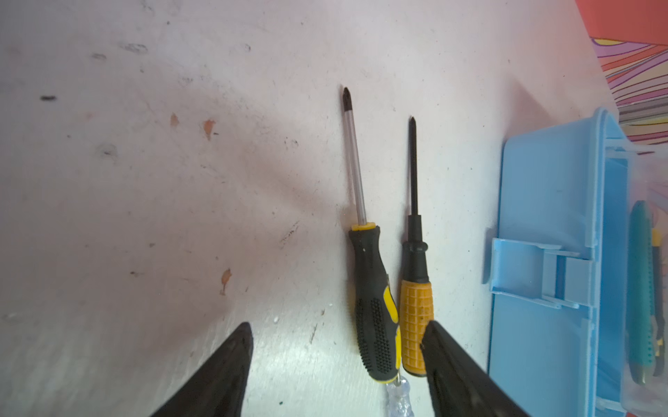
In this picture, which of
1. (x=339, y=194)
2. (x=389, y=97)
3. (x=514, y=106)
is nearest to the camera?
(x=339, y=194)

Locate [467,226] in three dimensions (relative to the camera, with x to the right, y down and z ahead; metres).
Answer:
(0.118, 0.019, 0.210)

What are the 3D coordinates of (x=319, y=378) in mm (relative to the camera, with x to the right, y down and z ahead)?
(-10, 92, 132)

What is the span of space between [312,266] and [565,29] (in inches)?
20.15

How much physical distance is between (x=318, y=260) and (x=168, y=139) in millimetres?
87

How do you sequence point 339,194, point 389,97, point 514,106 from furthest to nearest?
point 514,106
point 389,97
point 339,194

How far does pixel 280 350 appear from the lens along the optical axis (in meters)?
0.120

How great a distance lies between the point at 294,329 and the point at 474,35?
0.274 metres

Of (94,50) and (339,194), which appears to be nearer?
(94,50)

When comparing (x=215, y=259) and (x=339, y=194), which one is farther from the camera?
(x=339, y=194)

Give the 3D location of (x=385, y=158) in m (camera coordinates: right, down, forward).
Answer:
(0.033, -0.029, 0.158)

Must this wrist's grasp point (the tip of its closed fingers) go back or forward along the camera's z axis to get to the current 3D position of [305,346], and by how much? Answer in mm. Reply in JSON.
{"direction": "forward", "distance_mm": 33}

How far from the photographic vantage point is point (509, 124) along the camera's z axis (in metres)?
0.255

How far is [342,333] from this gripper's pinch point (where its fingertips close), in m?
0.051

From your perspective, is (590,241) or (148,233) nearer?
(148,233)

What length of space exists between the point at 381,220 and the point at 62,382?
153 mm

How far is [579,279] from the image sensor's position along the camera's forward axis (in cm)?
16.7

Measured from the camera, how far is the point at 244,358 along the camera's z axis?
0.284ft

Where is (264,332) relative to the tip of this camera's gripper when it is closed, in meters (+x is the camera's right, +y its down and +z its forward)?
(-0.035, 0.009, 0.022)

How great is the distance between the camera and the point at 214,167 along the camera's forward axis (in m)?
0.104

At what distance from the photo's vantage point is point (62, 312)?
0.261ft

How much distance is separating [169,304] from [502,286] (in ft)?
0.822

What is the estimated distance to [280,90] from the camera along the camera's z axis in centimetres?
11.9

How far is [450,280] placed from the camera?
197mm

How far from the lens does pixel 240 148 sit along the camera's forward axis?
0.109 meters

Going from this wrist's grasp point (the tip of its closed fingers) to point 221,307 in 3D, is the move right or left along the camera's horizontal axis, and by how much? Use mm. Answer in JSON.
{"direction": "left", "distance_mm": 51}

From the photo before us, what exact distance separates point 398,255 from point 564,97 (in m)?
0.401
